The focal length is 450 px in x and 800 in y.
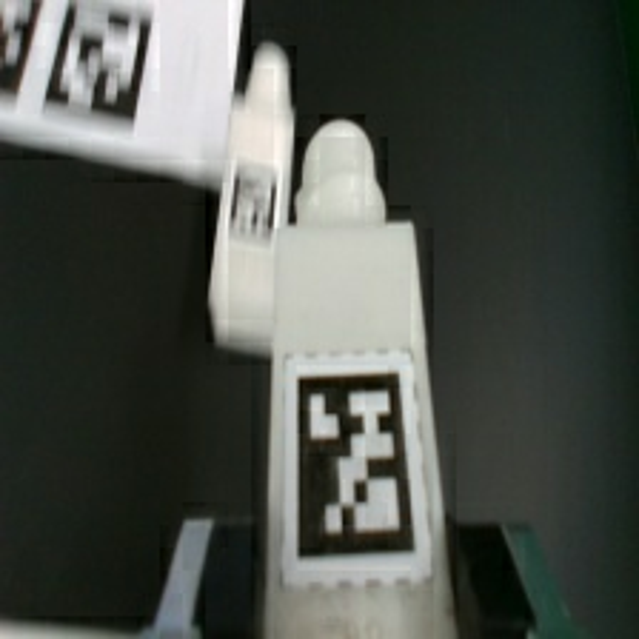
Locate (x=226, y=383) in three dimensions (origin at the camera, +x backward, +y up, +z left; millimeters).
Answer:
(-218, -19, 47)

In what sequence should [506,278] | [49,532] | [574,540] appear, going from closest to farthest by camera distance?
[49,532] < [574,540] < [506,278]

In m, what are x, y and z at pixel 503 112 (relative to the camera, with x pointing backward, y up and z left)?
(-0.274, 0.069, -0.109)

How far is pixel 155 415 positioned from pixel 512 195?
0.205 metres

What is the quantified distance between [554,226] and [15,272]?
0.285 meters

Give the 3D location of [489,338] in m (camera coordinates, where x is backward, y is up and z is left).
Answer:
(-0.241, -0.007, -0.088)

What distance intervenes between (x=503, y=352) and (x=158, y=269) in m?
0.181

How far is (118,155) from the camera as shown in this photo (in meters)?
0.236

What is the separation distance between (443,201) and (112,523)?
0.192 meters

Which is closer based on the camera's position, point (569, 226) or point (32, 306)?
point (32, 306)

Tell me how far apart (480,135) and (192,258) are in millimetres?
170

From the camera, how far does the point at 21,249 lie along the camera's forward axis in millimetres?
220

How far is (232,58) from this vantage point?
25.7 centimetres

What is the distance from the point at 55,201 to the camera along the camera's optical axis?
0.745 feet

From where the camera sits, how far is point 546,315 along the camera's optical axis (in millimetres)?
248

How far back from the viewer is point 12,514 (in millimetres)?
196

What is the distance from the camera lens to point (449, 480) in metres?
0.223

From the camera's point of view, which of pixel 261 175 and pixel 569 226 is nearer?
pixel 261 175

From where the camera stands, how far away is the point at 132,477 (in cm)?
20.5

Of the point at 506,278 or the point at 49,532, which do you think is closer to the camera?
the point at 49,532

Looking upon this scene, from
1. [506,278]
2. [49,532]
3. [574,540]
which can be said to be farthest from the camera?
[506,278]

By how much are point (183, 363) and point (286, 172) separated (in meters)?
0.072

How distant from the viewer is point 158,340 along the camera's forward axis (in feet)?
0.718
